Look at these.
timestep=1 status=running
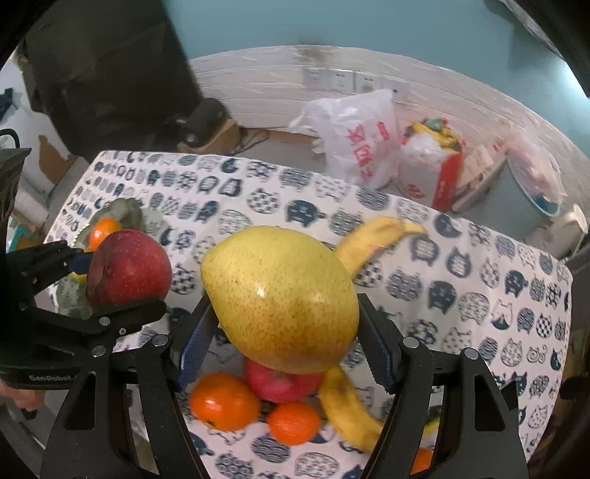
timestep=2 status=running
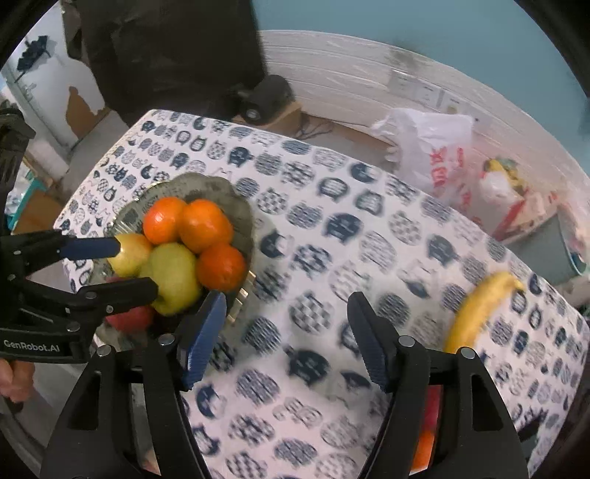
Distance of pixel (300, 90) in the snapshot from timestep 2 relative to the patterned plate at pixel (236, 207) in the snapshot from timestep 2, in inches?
30.8 inches.
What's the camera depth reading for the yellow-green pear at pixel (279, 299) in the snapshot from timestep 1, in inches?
3.3 inches.
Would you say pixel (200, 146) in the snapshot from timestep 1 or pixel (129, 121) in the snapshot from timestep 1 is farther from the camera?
Pixel (200, 146) in the snapshot from timestep 1.
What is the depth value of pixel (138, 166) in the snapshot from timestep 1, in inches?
15.9 inches.
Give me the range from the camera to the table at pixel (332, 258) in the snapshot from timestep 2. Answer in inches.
8.6 inches.
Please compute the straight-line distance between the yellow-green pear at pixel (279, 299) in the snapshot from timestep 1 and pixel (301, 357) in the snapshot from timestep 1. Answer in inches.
1.1 inches.
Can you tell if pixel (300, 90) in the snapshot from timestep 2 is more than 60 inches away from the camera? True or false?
False.
